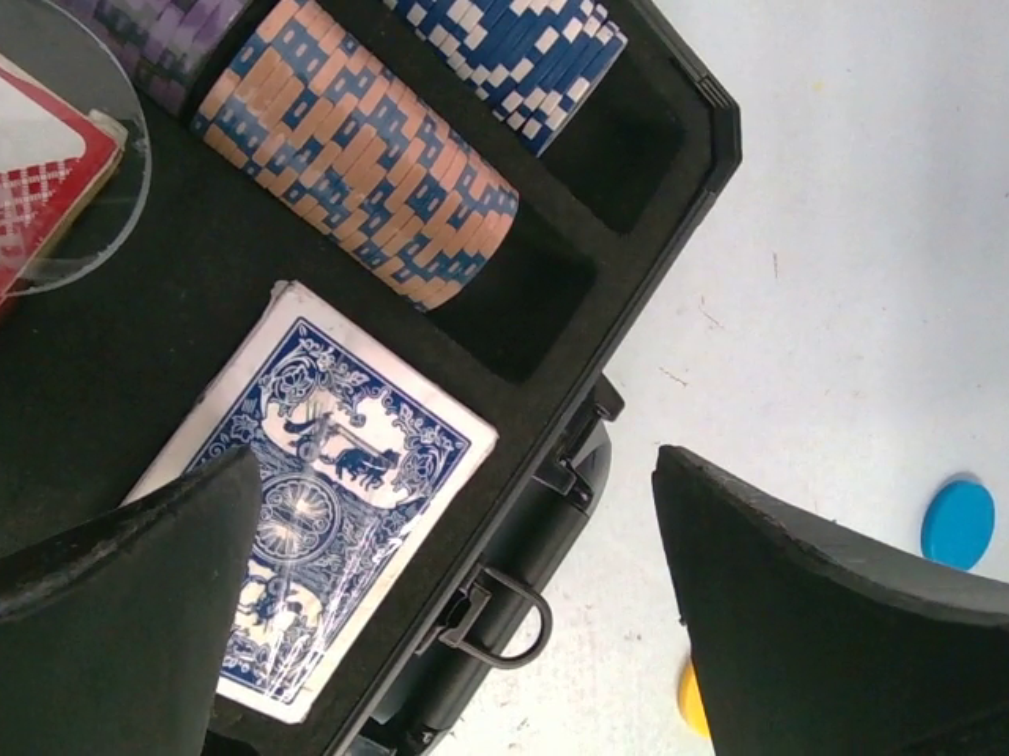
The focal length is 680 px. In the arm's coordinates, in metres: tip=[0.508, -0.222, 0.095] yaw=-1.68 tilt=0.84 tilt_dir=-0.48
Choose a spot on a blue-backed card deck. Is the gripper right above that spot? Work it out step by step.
Blue-backed card deck: pixel (368, 444)
Going straight down, the gripper lands at: (422, 442)
Gap right in the picture ≈ -0.014 m
Gap up in the picture ≈ 0.001 m
Picture right, in the arm's axes = (cos(yaw), sin(yaw)) = (cos(-1.68), sin(-1.68)) = (-0.109, -0.994)
Picture up, in the arm's axes = (-sin(yaw), cos(yaw)) = (0.994, -0.109)
Move = gap right × picture right + gap up × picture up = -0.014 × (-0.109, -0.994) + 0.001 × (0.994, -0.109) = (0.003, 0.014) m
Target = tip + move = (0.508, -0.222) + (0.003, 0.014) = (0.511, -0.208) m
Length of the move = √(0.003² + 0.014²) = 0.014 m
Lined up (within 0.02 m)? 0.014 < 0.02, so yes
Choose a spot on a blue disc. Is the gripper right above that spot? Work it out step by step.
Blue disc: pixel (962, 512)
Going straight down, the gripper lands at: (422, 442)
Gap right in the picture ≈ 0.315 m
Gap up in the picture ≈ -0.073 m
Picture right, in the arm's axes = (cos(yaw), sin(yaw)) = (cos(-1.68), sin(-1.68)) = (-0.109, -0.994)
Picture up, in the arm's axes = (-sin(yaw), cos(yaw)) = (0.994, -0.109)
Move = gap right × picture right + gap up × picture up = 0.315 × (-0.109, -0.994) + (-0.073) × (0.994, -0.109) = (-0.107, -0.305) m
Target = tip + move = (0.508, -0.222) + (-0.107, -0.305) = (0.401, -0.527) m
Length of the move = √((-0.107)² + (-0.305)²) = 0.323 m
Lined up (within 0.02 m)? 0.323 ≥ 0.02, so no
